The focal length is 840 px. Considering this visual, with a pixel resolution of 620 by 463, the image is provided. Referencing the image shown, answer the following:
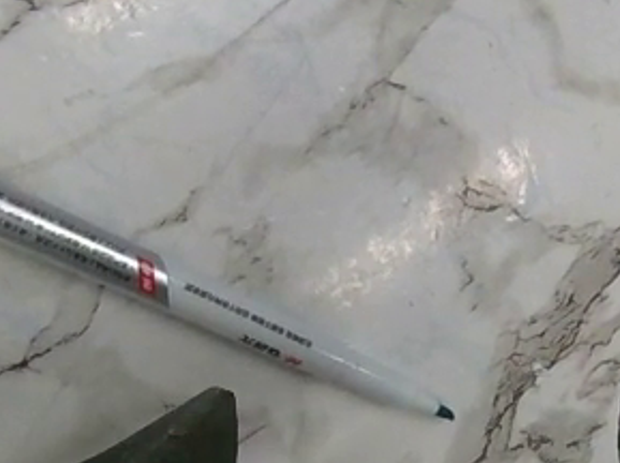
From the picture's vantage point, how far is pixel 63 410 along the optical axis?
0.18 metres

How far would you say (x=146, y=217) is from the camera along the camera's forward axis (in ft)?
0.62

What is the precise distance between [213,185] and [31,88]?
0.04 metres

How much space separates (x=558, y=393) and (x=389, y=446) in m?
0.05

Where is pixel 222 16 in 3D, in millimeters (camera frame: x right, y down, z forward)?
(-18, -46, 192)

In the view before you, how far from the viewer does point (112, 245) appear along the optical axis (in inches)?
7.16

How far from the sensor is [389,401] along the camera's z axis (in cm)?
20.8

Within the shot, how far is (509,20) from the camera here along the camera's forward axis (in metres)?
0.21

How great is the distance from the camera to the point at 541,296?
22.2 centimetres

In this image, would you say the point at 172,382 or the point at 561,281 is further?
the point at 561,281

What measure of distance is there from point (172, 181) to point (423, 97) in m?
0.06

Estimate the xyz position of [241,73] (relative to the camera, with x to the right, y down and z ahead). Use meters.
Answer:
(-0.014, -0.034, 0.194)

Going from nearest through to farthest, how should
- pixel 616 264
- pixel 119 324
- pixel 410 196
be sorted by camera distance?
pixel 119 324 → pixel 410 196 → pixel 616 264

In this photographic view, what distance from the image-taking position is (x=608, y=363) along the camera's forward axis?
0.754ft

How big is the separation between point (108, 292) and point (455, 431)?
0.09 meters

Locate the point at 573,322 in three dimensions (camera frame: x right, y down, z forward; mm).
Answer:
(73, 25, 225)

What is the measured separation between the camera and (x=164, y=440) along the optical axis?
0.12 metres

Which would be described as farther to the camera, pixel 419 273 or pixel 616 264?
pixel 616 264

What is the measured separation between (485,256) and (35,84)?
110mm

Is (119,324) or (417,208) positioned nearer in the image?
(119,324)

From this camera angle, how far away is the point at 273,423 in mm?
199

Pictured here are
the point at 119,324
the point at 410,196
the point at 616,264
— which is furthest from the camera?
the point at 616,264
